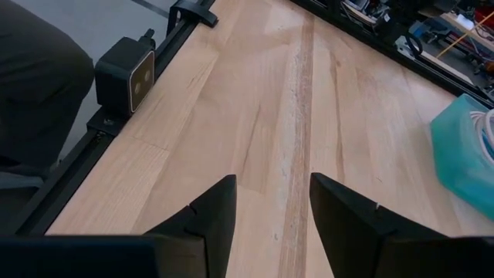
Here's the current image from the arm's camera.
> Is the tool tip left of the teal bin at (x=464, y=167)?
Yes.
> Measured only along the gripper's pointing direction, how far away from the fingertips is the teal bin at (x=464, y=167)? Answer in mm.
Approx. 228 millimetres.
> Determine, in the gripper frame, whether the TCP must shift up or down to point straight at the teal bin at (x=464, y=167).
Down.
